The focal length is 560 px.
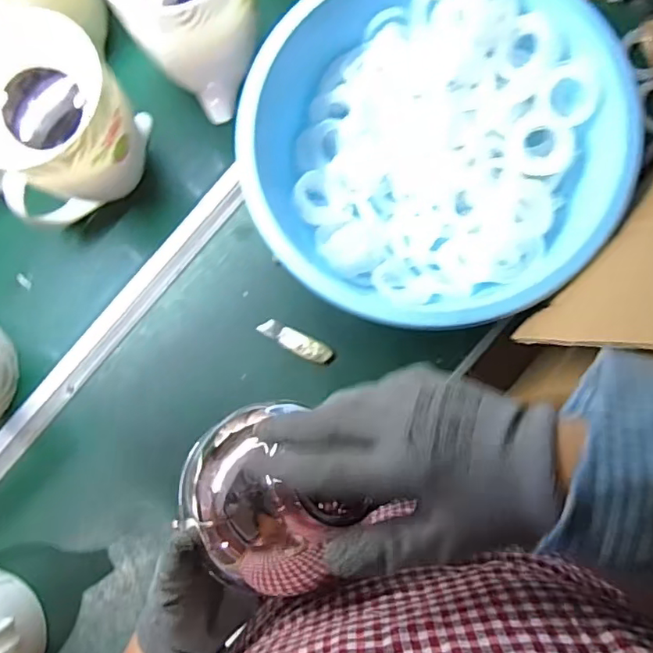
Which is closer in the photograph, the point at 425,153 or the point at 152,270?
the point at 425,153

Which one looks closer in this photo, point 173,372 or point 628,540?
point 628,540

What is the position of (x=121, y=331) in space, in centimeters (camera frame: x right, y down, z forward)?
(-25.5, 0.8, 67.5)

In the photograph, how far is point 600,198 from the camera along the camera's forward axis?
0.553 m

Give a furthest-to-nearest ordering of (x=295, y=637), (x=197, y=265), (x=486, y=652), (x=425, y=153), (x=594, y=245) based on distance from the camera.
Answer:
(x=197, y=265), (x=425, y=153), (x=594, y=245), (x=295, y=637), (x=486, y=652)

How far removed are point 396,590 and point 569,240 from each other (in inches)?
14.90

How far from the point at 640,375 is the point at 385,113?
43.2 centimetres

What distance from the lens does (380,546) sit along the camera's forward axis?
0.911ft

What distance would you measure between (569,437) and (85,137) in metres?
0.485

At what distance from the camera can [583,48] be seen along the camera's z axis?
56.4 cm

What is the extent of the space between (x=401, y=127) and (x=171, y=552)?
0.487m

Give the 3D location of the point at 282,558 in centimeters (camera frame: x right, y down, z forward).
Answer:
(-3.0, 15.0, 35.3)

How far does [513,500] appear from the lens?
25.5 centimetres

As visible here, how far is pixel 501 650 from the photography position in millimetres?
270

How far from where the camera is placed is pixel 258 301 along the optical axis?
0.671 meters

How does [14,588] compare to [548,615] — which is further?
[14,588]

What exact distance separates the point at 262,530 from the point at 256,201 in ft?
1.056

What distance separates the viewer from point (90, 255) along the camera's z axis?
72.3 centimetres

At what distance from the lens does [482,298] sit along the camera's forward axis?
0.608 m

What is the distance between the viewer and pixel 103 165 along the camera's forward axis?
22.69 inches

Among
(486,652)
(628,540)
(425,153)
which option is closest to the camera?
(628,540)

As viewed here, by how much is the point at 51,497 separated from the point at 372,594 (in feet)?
1.546

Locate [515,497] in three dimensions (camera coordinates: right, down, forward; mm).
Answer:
(84, 78, 255)
